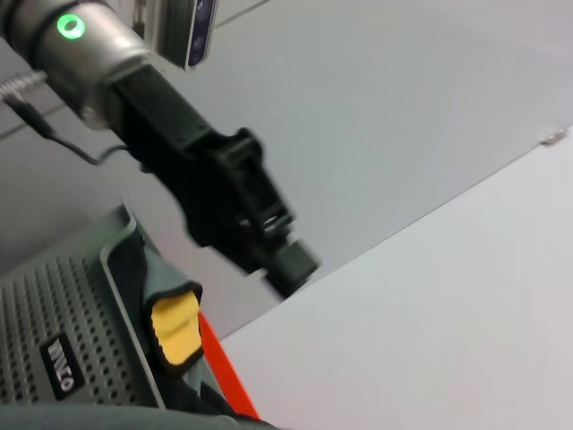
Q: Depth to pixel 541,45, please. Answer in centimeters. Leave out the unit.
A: 79.6
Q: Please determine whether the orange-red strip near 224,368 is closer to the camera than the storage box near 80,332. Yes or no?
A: no
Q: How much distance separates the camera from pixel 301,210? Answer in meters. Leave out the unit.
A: 0.745
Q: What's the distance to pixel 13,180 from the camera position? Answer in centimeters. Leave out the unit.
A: 57.9
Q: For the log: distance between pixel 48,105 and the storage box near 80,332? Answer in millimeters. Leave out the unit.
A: 266
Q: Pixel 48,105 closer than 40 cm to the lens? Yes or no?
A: no
